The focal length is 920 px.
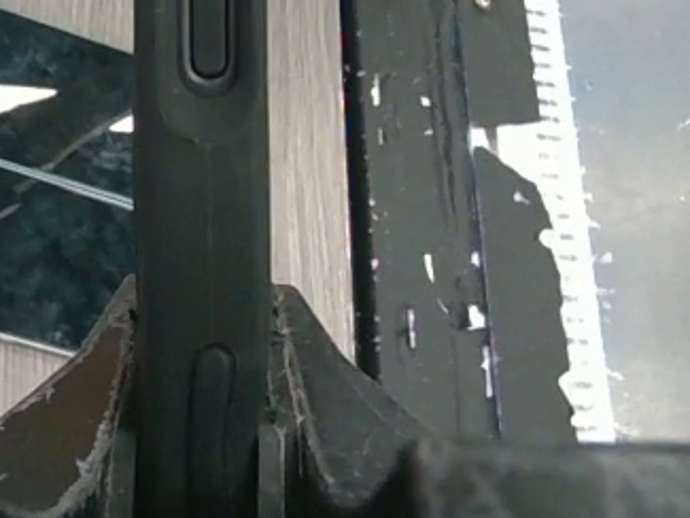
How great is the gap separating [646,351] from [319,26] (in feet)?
0.790

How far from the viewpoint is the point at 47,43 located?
403 mm

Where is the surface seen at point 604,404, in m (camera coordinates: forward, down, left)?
(0.487, 0.072, -0.128)

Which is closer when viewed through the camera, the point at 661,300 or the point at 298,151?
the point at 298,151

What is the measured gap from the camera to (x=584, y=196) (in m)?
0.513

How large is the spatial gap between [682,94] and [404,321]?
236mm

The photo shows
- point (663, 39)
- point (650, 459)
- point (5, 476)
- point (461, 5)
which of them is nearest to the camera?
point (650, 459)

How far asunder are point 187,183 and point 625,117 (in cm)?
49.6

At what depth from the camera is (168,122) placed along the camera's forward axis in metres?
0.076

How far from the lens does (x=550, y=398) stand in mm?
475

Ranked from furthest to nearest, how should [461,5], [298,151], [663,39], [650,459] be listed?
[663,39] → [461,5] → [298,151] → [650,459]

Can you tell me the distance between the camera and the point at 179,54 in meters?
0.076

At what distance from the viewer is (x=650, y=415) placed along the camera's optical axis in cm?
49.7

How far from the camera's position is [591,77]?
0.534 meters

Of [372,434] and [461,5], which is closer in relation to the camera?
[372,434]

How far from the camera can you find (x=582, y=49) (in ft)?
1.761

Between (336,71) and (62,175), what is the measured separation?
0.509ft

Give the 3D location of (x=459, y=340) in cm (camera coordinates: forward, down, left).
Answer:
(46.3, 3.9, -5.4)

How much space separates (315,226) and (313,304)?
3.8cm

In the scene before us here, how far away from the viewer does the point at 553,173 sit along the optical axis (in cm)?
50.8

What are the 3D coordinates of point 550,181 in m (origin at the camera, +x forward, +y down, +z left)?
(0.506, -0.043, -0.108)

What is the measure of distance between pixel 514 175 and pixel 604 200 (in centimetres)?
5.6
